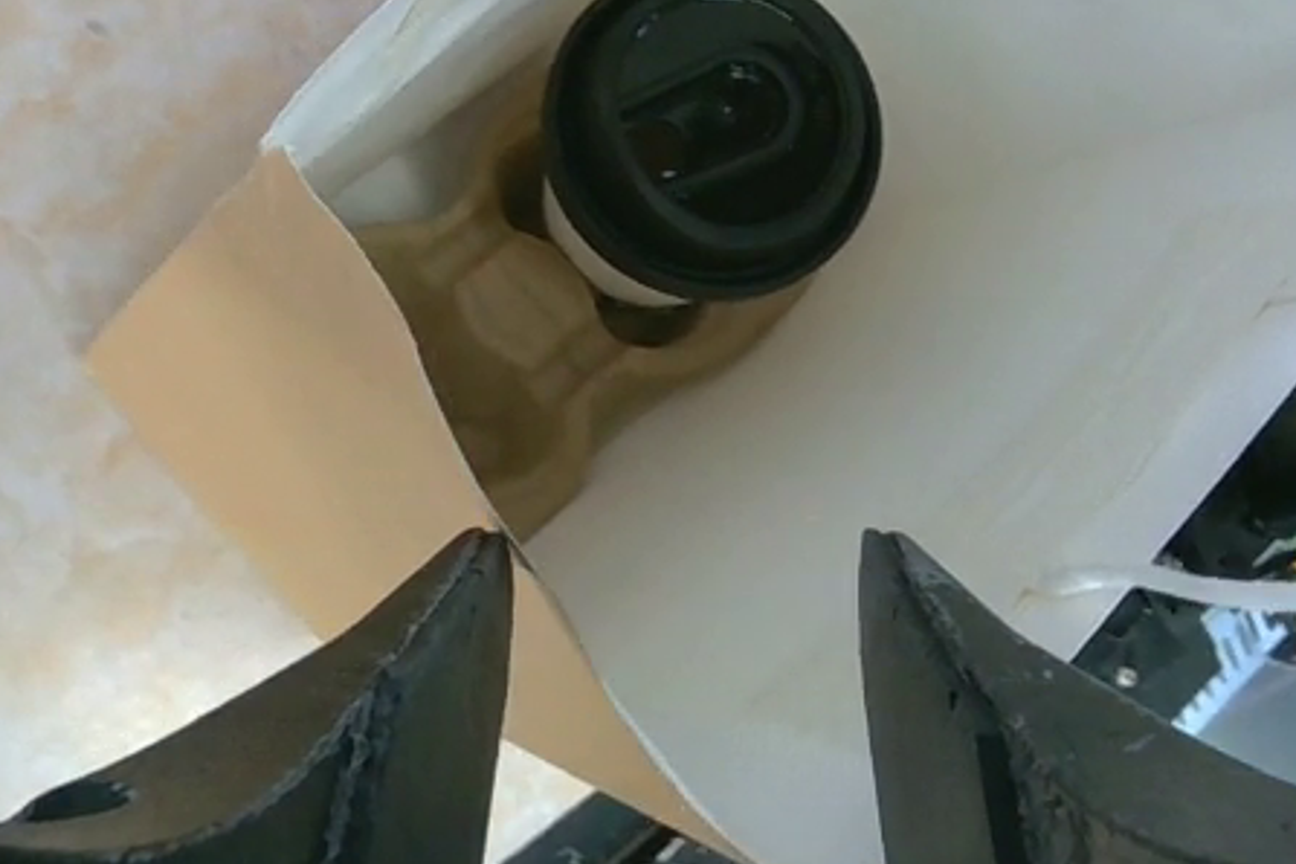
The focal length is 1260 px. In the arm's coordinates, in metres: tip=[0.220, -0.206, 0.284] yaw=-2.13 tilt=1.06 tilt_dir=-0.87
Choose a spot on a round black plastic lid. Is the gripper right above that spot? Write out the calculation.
Round black plastic lid: at (708, 105)
Going straight down, the gripper lands at: (267, 536)
Offset right in the image: about 0.078 m
Offset up in the image: about 0.107 m
Image right, in the arm's axes = (cos(yaw), sin(yaw)) = (cos(-2.13), sin(-2.13)) = (-0.531, -0.848)
Image up, in the arm's axes = (-sin(yaw), cos(yaw)) = (0.848, -0.531)
Move = offset right * image right + offset up * image up = 0.078 * (-0.531, -0.848) + 0.107 * (0.848, -0.531) = (0.049, -0.123) m
Target = tip + move = (0.220, -0.206) + (0.049, -0.123) = (0.269, -0.329) m
Distance to move = sqrt(0.049^2 + (-0.123)^2) = 0.132 m
Lined up (within 0.02 m)? 0.132 >= 0.02, so no
